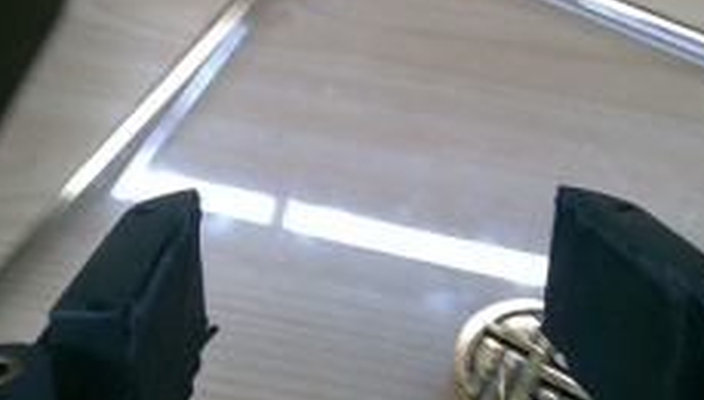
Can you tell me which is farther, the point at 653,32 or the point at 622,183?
the point at 653,32

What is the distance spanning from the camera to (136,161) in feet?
0.620

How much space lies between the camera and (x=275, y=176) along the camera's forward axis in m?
0.187

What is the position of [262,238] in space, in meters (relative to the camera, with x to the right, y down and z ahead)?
(-0.024, 0.010, 0.179)

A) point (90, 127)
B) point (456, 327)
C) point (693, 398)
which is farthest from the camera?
point (90, 127)

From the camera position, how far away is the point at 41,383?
61 mm

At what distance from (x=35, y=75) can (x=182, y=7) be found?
51 mm

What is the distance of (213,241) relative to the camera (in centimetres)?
17.8

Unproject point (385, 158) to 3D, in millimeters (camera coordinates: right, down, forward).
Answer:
(9, -12, 190)

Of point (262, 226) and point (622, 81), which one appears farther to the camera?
point (622, 81)

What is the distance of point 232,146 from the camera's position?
0.192m

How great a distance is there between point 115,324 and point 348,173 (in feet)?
0.412

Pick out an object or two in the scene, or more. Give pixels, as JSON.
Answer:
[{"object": "clear lid", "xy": [653, 109]}]

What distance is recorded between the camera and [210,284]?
17.3 cm

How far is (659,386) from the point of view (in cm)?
7.4

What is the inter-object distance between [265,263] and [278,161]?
0.031 metres

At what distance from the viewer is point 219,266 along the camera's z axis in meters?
0.175

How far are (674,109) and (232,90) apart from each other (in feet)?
0.426
